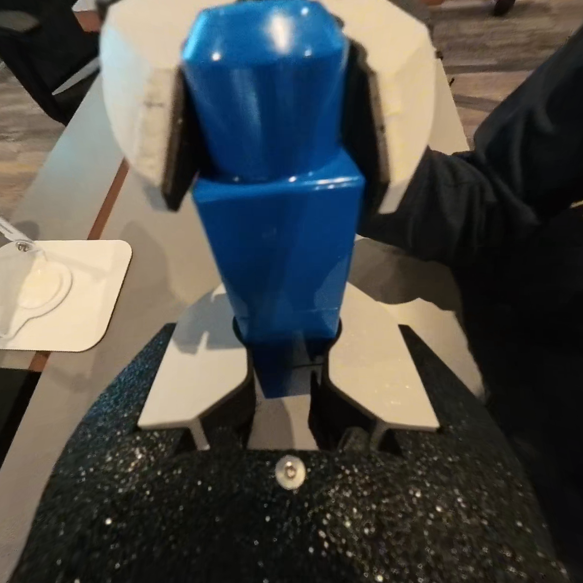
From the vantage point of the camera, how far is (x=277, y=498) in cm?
4.6

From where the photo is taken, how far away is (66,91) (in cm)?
96.1

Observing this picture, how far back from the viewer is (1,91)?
1909 millimetres

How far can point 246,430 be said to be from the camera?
0.880 ft

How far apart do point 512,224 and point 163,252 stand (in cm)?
41.4

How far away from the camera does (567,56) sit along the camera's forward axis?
196 mm

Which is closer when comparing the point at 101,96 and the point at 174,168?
the point at 174,168

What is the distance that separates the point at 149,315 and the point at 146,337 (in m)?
0.030

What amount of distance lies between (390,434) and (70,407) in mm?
375

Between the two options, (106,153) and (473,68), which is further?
(473,68)

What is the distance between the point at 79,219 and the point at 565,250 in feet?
1.997

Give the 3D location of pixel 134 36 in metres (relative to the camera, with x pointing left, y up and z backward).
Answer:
(0.030, 0.048, -0.048)

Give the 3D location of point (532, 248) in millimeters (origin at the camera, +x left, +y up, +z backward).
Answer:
(-214, 38, -231)

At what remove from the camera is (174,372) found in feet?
0.241

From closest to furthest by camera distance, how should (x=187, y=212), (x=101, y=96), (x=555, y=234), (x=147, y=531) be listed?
(x=147, y=531), (x=555, y=234), (x=187, y=212), (x=101, y=96)

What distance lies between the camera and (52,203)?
1.414ft

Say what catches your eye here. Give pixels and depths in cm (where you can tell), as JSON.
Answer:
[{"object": "table", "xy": [82, 175], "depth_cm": 45.6}, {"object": "clear mount", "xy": [56, 287]}]

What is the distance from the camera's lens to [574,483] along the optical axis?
20.4 centimetres
